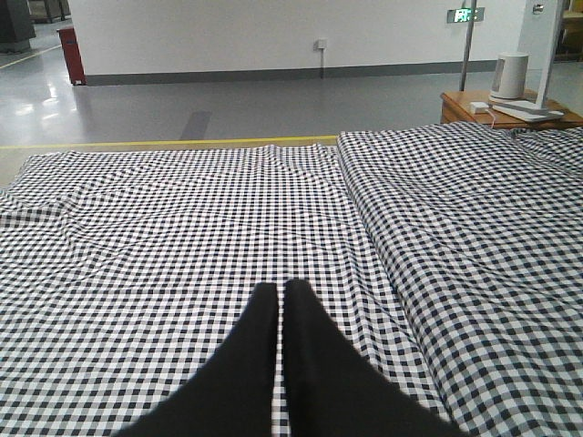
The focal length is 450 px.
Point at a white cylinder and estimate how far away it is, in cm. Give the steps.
Location: (513, 63)
Edges: (506, 98), (512, 52)
Apparent size = √((512 - 506)² + (98 - 52)²) = 46 px
True size ≈ 18.8 cm
Depth = focal length · true size / apparent size = 450 · 18.8 / 46 = 183.9 cm
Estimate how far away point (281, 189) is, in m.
1.229
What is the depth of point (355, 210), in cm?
110.3
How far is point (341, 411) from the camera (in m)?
0.064
